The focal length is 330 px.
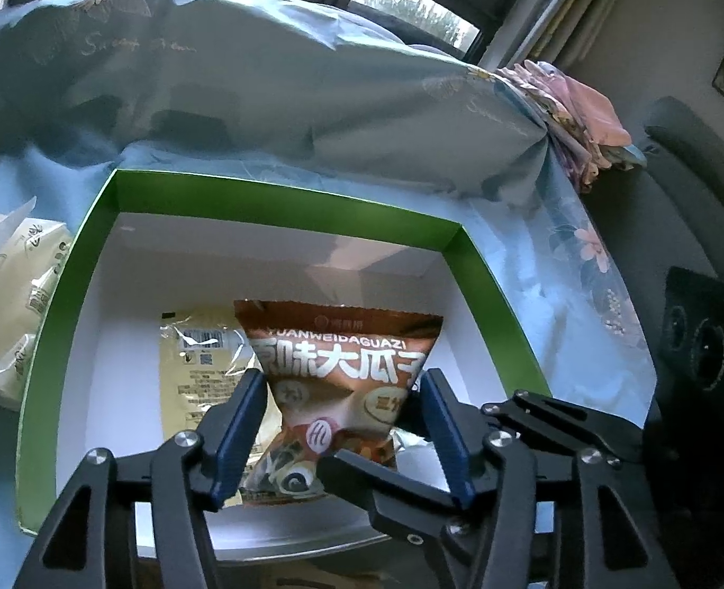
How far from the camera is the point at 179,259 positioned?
0.206 meters

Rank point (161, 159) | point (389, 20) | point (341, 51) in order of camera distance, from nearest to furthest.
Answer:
point (161, 159) → point (341, 51) → point (389, 20)

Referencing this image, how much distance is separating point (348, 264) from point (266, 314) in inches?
6.15

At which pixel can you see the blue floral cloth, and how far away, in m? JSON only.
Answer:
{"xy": [241, 79], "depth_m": 0.304}

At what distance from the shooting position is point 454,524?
0.210 ft

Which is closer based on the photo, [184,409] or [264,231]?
[184,409]

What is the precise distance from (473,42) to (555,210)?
3.259 feet

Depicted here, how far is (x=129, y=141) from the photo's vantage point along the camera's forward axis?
0.254m

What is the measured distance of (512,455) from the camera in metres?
0.070

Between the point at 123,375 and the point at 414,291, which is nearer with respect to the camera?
the point at 123,375

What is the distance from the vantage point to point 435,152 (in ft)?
1.502

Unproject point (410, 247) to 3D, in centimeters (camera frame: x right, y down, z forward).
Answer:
(4.0, -3.9, 26.7)

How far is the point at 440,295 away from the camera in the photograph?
27.7 cm

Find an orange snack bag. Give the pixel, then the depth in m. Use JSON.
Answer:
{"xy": [342, 365], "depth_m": 0.111}

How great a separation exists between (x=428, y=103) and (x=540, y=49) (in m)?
0.921

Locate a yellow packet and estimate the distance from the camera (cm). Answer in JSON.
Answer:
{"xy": [192, 365], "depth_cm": 16.6}

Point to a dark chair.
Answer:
[689, 159]

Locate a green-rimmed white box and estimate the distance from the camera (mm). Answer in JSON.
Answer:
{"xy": [283, 195], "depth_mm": 200}

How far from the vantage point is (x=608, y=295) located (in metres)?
0.494

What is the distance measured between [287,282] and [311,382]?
14.0 centimetres

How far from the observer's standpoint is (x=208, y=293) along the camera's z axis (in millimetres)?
203

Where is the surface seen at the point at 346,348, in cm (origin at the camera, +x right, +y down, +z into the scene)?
(-0.5, 1.9, 11.5)
